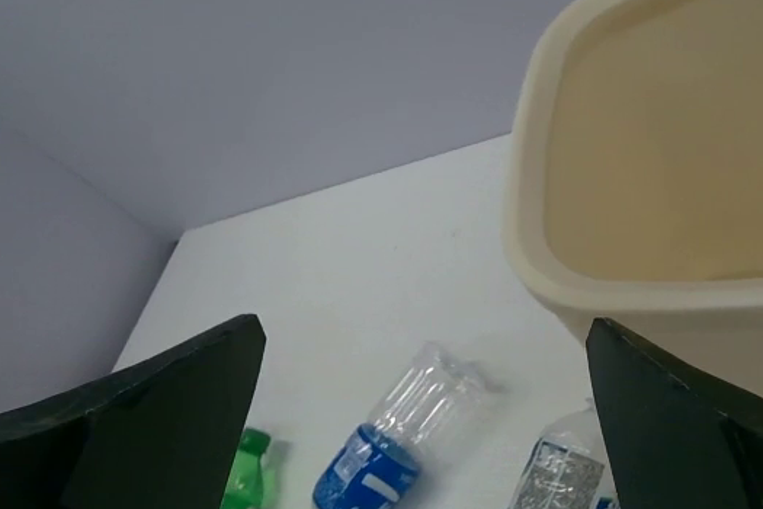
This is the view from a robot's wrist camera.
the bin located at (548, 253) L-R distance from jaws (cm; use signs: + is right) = 4.5
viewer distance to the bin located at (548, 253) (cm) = 21.7
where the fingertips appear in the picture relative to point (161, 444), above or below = above
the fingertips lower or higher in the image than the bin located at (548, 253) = lower
